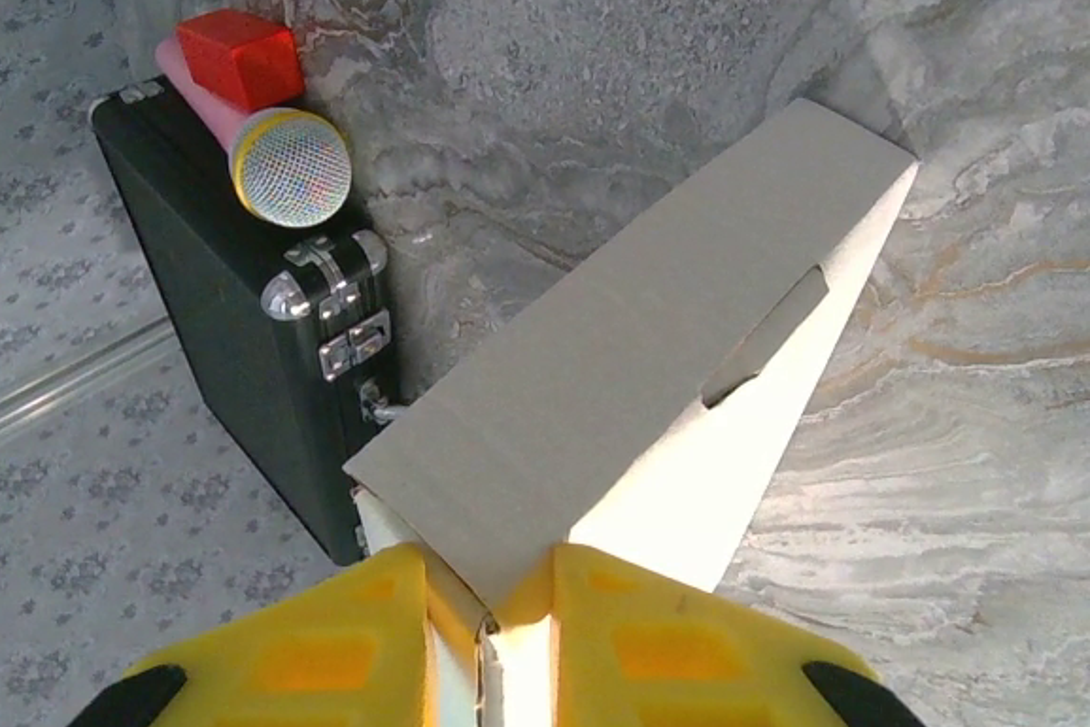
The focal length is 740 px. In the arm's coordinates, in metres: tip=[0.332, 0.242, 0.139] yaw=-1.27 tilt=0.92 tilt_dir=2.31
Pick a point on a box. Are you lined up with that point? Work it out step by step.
Box: at (639, 363)
Spot straight below the gripper: (672, 436)
Gap right in the image ≈ -0.009 m
Gap up in the image ≈ 0.008 m
Image right, in the arm's axes = (cos(yaw), sin(yaw)) = (cos(-1.27), sin(-1.27)) = (0.296, -0.955)
Image up, in the arm's axes = (-sin(yaw), cos(yaw)) = (0.955, 0.296)
Move = gap right · image right + gap up · image up = -0.009 · (0.296, -0.955) + 0.008 · (0.955, 0.296) = (0.005, 0.011) m
New position = tip + move = (0.332, 0.242) + (0.005, 0.011) = (0.337, 0.253) m
Distance to move = √(0.005² + 0.011²) = 0.012 m
Lined up (within 0.02 m)? 0.012 < 0.02, so yes
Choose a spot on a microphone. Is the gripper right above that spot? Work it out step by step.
Microphone: at (269, 146)
Spot straight below the gripper: (672, 436)
Gap right in the image ≈ -0.234 m
Gap up in the image ≈ -0.079 m, after correcting for the viewing angle (in raw pixels, the point is above the landing spot)
Image right, in the arm's axes = (cos(yaw), sin(yaw)) = (cos(-1.27), sin(-1.27)) = (0.296, -0.955)
Image up, in the arm's axes = (-sin(yaw), cos(yaw)) = (0.955, 0.296)
Move = gap right · image right + gap up · image up = -0.234 · (0.296, -0.955) + (-0.079) · (0.955, 0.296) = (-0.145, 0.200) m
New position = tip + move = (0.332, 0.242) + (-0.145, 0.200) = (0.187, 0.442) m
Distance to move = √((-0.145)² + 0.200²) = 0.247 m
Lined up (within 0.02 m)? 0.247 ≥ 0.02, so no
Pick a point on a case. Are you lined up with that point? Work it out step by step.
Case: at (242, 344)
Spot straight below the gripper: (672, 436)
Gap right in the image ≈ -0.261 m
Gap up in the image ≈ -0.202 m, after correcting for the viewing angle (in raw pixels, the point is above the landing spot)
Image right, in the arm's axes = (cos(yaw), sin(yaw)) = (cos(-1.27), sin(-1.27)) = (0.296, -0.955)
Image up, in the arm's axes = (-sin(yaw), cos(yaw)) = (0.955, 0.296)
Move = gap right · image right + gap up · image up = -0.261 · (0.296, -0.955) + (-0.202) · (0.955, 0.296) = (-0.270, 0.189) m
New position = tip + move = (0.332, 0.242) + (-0.270, 0.189) = (0.062, 0.431) m
Distance to move = √((-0.270)² + 0.189²) = 0.330 m
Lined up (within 0.02 m)? 0.330 ≥ 0.02, so no
